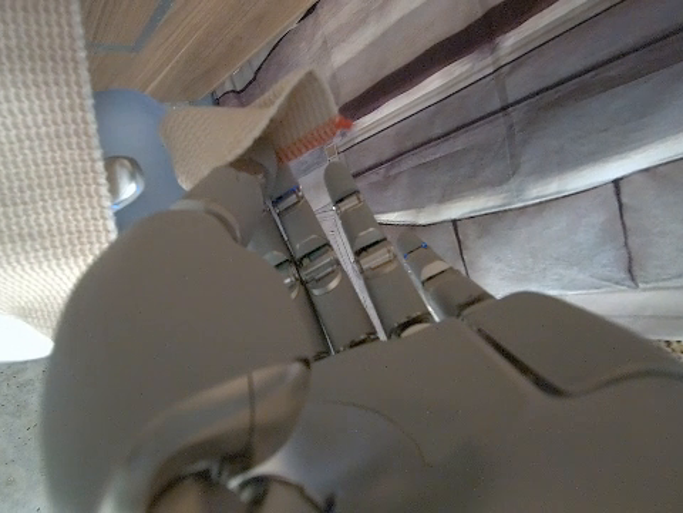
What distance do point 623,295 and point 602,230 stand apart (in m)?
0.09

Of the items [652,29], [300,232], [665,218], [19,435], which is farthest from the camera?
[19,435]

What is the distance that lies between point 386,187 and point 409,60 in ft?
0.61

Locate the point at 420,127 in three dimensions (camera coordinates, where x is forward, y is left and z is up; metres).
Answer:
(0.537, -0.124, 0.192)

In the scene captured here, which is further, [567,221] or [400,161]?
[400,161]

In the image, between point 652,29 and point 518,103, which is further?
point 518,103

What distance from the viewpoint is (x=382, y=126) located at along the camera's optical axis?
0.57 metres

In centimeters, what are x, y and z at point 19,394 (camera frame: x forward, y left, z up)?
(49.1, 56.7, -22.2)

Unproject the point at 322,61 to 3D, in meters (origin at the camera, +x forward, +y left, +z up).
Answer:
(0.601, 0.040, 0.334)

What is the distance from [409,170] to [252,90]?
0.44 meters

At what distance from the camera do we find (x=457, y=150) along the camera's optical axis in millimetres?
509

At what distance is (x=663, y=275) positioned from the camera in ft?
1.45

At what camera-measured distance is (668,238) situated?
426mm

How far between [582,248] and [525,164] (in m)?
0.13

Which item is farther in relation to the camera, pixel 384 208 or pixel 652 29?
pixel 384 208

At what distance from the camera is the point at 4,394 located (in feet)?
1.56

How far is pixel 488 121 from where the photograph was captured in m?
0.47

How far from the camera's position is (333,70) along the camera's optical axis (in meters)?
0.59

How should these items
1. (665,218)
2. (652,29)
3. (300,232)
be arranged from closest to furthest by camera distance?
(300,232)
(652,29)
(665,218)

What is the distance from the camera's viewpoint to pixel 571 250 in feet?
1.56

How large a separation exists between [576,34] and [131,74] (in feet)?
2.21

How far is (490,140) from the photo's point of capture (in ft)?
1.56

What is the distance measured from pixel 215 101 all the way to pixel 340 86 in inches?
15.49
